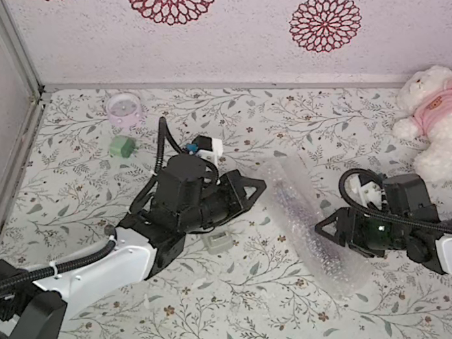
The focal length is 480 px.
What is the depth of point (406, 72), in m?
1.26
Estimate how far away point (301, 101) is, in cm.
121.5
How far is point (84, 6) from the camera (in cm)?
109.7
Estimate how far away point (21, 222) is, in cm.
99.8
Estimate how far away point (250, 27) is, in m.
1.15
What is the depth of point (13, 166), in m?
1.14
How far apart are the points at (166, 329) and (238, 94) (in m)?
0.59
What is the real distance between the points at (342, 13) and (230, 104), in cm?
34.6
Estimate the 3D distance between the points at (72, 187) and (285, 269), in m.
0.49
